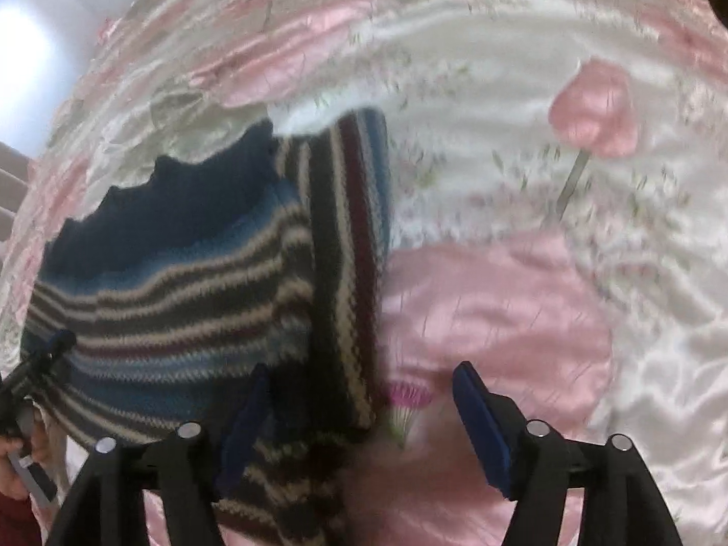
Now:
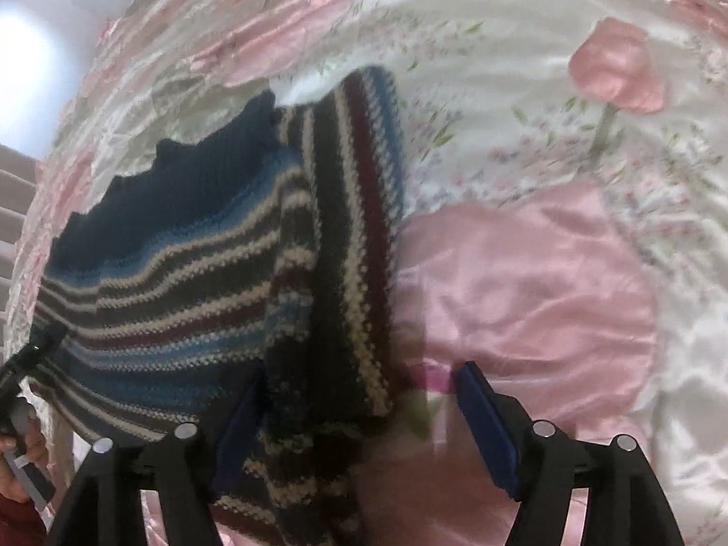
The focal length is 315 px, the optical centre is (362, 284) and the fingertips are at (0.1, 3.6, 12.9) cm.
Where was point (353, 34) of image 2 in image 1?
[349, 66]
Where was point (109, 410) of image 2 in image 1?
[106, 417]
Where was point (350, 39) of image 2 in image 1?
[346, 71]
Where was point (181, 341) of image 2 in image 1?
[181, 355]
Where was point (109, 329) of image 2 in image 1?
[108, 339]
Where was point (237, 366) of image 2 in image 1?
[236, 380]
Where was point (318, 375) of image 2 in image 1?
[312, 391]
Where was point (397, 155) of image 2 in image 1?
[385, 195]
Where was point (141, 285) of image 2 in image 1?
[141, 299]
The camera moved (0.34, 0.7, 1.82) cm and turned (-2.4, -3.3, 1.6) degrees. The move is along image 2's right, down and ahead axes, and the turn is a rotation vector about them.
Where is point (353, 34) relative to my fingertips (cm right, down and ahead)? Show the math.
Match in image 1: (349, 66)
Lens distortion: too large to triangulate
Depth: about 18.0 cm
Right of the camera: about -0.7 cm
Down from the camera: about -18.6 cm
Offset = (right, down, depth) - fingertips = (-0.7, -18.6, 18.0) - (0.1, 3.6, 12.9) = (-0.8, -22.2, 5.1) cm
Is that point where the fingertips would close? no
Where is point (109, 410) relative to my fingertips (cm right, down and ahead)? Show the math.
Match in image 1: (106, 417)
Lens distortion: too large to triangulate
Depth: about 18.9 cm
Right of the camera: about -21.9 cm
Down from the camera: about 10.9 cm
Offset = (right, down, depth) - fingertips = (-21.9, 10.9, 18.9) - (0.1, 3.6, 12.9) = (-22.0, 7.3, 6.0) cm
Is that point where the fingertips would close? no
